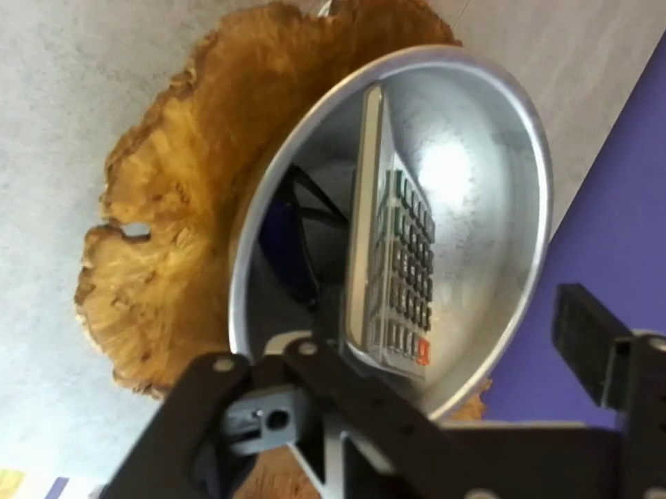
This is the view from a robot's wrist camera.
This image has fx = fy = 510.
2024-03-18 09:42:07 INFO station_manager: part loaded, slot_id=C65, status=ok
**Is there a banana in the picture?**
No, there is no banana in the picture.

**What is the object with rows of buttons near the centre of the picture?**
It is a calculator.

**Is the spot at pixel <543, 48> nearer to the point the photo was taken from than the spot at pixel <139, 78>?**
No

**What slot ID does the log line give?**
C65

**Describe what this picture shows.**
A calculator and a dark item sit in a shiny metal bowl on a rough-edged piece of wood, with parts of a black gripper in the foreground.

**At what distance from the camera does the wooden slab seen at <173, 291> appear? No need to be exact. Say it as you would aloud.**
Eight inches

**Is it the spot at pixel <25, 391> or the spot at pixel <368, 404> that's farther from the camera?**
The spot at pixel <25, 391>

